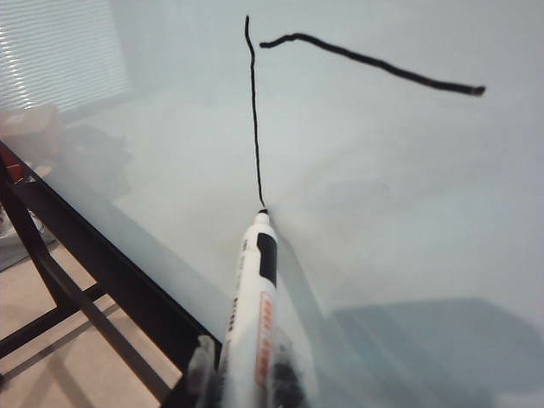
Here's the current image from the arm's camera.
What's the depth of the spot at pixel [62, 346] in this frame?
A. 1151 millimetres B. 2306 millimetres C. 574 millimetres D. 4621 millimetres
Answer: A.
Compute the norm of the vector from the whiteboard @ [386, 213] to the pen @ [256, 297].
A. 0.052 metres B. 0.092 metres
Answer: A.
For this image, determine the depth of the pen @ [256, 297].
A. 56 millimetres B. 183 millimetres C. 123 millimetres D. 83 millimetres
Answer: C.
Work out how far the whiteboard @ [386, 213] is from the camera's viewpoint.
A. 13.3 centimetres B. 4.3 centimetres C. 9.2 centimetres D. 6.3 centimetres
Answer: A.
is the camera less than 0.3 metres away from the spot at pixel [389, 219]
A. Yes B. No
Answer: A.
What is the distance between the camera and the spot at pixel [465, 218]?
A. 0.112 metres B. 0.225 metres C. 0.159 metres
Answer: A.
